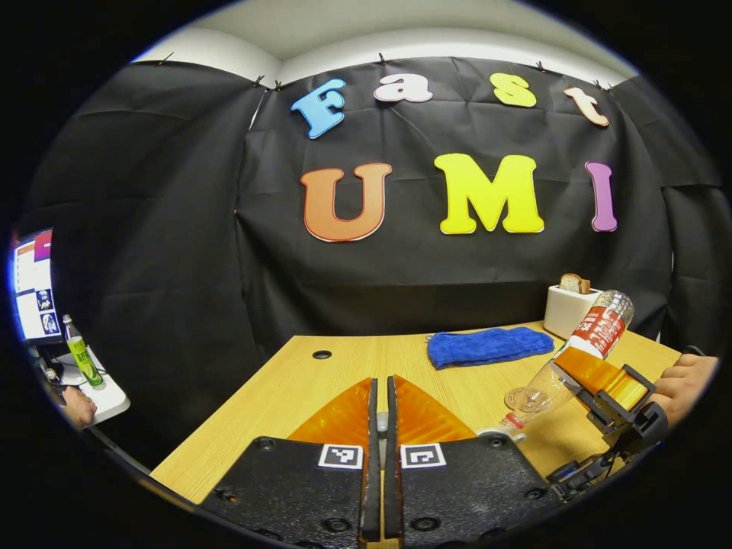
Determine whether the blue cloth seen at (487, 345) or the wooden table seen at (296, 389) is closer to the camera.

The wooden table

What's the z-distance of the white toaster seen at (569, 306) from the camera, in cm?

48.7 centimetres

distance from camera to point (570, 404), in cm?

25.9 centimetres

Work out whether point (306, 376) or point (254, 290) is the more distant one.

Point (254, 290)

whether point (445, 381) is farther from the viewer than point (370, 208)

No

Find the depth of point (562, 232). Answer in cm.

57.2 centimetres

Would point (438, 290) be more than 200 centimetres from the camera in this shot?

No

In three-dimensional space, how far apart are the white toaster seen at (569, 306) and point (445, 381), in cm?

42.2 centimetres

